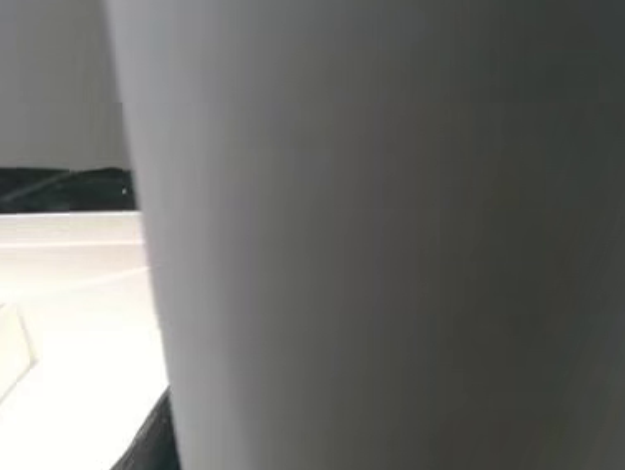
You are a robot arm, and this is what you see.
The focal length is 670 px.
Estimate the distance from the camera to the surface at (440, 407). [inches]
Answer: 1.9
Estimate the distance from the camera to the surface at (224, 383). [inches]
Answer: 2.2
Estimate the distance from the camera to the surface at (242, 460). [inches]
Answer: 2.2
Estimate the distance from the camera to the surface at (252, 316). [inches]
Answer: 2.0
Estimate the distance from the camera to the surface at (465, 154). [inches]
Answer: 1.6
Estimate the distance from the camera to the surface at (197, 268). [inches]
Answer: 2.1
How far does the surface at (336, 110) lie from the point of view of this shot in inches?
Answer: 1.7
